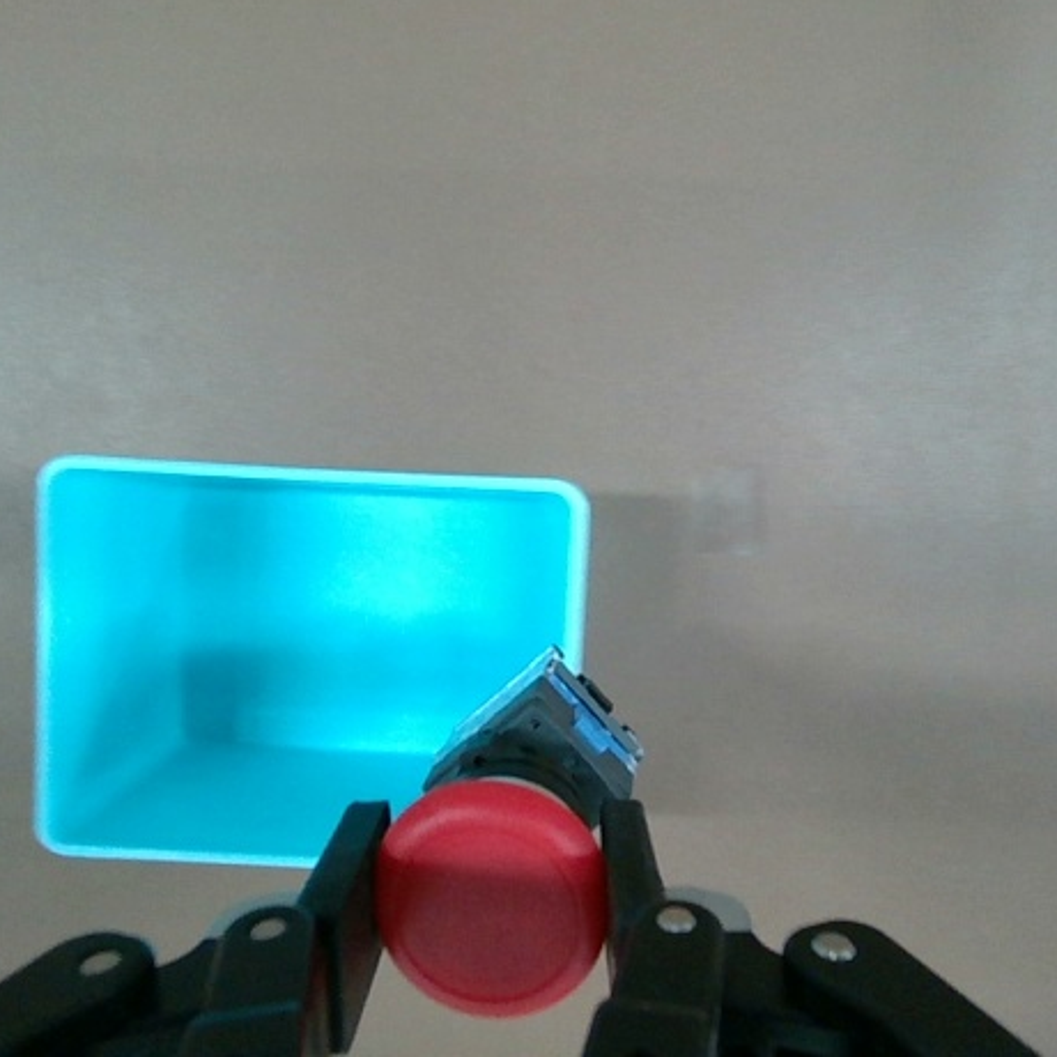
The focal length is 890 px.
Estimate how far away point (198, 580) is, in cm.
29.9
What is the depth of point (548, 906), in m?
0.13
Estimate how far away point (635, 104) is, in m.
0.29
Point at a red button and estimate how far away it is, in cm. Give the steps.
Position in the image: (490, 874)
Edges: (491, 780), (491, 1014)
Span in pixels = 1014 - 780 = 234 px
Physical span ≈ 3.5 cm
Distance = focal length * physical span / span in pixels = 890 * 3.5 / 234 = 13.3 cm
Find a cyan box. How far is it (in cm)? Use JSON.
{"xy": [272, 642], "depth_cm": 30.1}
